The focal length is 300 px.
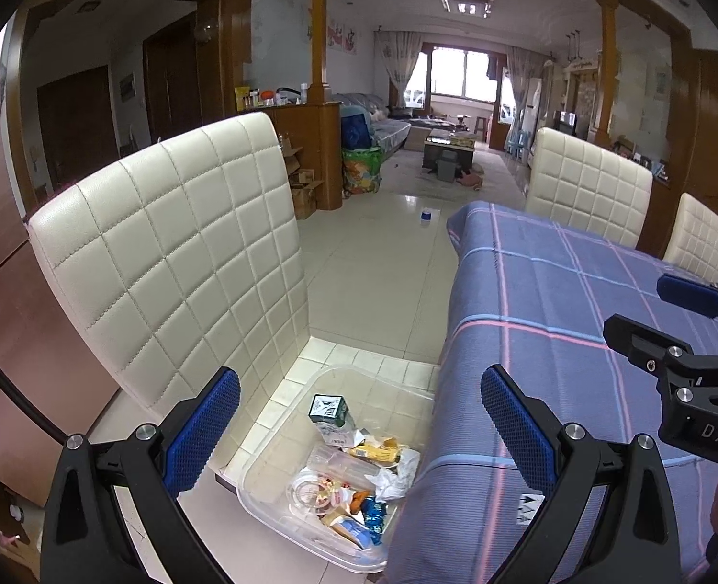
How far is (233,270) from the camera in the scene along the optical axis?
1.292ft

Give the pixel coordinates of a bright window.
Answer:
(464,73)

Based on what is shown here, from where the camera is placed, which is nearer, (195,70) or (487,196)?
(195,70)

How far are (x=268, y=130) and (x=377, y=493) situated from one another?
1.919 feet

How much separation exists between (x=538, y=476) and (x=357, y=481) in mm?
424

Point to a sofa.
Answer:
[389, 121]

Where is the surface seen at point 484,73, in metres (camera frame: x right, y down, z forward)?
(2.371, -4.142, 4.085)

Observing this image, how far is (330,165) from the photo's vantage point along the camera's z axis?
6.869 ft

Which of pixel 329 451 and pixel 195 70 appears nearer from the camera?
pixel 329 451

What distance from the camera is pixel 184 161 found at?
0.284m

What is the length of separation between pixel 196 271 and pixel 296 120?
2.022 m

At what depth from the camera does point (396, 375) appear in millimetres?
618

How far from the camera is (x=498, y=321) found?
30.8 cm

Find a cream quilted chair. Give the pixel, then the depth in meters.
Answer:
[169, 269], 0.287 meters

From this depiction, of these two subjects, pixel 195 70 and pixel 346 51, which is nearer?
pixel 195 70

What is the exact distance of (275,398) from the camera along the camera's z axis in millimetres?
563

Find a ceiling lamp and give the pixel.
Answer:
(465, 1)

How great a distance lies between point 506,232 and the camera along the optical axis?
476 millimetres

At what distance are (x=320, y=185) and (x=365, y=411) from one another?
6.673 feet

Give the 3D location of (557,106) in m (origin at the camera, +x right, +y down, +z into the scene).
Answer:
(3.088, -2.879, 3.118)

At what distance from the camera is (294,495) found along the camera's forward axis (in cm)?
38.6
